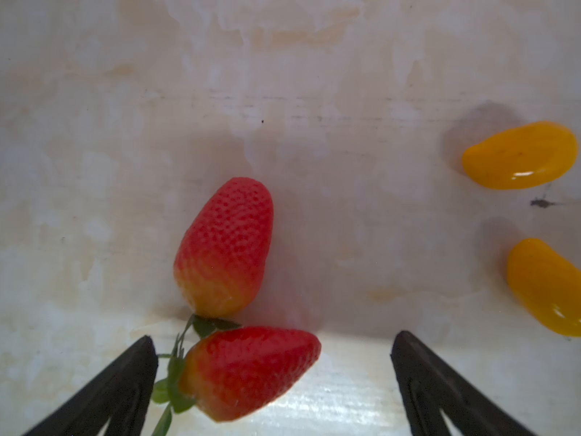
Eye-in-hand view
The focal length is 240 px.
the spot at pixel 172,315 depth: 13.0 centimetres
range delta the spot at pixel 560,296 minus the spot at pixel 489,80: -2.1 centimetres
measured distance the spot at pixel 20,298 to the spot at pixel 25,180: 6.4 centimetres
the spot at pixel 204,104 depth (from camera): 13.3 centimetres
